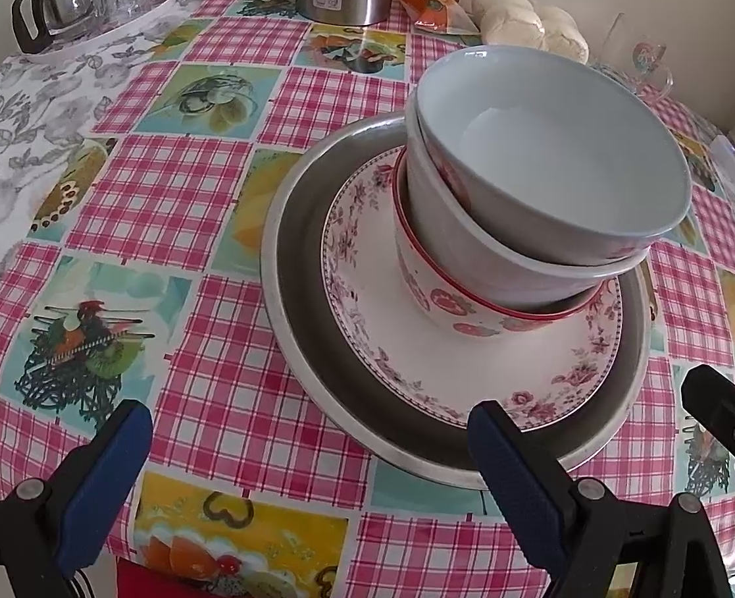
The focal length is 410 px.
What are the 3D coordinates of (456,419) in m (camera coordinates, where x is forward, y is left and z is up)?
(0.168, -0.040, -0.052)

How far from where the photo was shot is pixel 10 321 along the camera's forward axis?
201 mm

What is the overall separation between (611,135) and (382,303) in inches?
5.71

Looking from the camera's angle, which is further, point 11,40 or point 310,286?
point 11,40

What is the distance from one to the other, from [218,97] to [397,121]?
19.0cm

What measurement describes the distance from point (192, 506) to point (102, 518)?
0.437 ft

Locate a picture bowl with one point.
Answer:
(551, 155)

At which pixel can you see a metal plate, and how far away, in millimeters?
(302, 301), 183 millimeters

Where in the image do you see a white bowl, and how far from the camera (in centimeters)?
[446, 227], 13.3 centimeters

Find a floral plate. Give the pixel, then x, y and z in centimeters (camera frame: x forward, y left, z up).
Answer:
(368, 261), at (22.5, -0.1, 2.1)

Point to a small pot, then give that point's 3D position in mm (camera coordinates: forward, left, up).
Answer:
(65,0), at (324, 401, 426)

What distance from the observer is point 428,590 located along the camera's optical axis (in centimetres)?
17.8

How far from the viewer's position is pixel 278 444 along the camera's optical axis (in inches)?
8.02

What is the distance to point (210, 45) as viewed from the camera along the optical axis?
36.4 cm

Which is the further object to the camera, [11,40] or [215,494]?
[11,40]

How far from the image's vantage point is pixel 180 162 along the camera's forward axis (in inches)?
11.18

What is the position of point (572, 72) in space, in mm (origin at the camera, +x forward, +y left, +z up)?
(151, -102, 104)

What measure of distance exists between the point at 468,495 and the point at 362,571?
7.1 centimetres

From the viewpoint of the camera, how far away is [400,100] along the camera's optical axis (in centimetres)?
34.8

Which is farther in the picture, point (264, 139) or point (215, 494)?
point (264, 139)

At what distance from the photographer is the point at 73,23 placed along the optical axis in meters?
0.358

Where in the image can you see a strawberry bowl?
[433, 293]

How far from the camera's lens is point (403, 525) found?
193 mm
